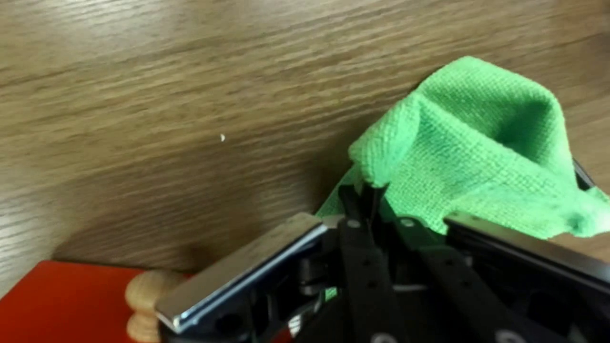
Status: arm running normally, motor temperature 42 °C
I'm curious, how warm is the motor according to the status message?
42 °C
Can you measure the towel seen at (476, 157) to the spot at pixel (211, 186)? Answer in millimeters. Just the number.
130
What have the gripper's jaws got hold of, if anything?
a light green cloth
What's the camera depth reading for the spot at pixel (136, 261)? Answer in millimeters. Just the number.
185
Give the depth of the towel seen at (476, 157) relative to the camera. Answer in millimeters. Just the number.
163
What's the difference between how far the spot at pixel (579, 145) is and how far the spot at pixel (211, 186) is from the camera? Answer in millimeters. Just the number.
38
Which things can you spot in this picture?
green cloth, wood-grain surface, black and metal gripper, red object with rounded tan pieces beside it
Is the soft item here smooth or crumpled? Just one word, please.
Crumpled
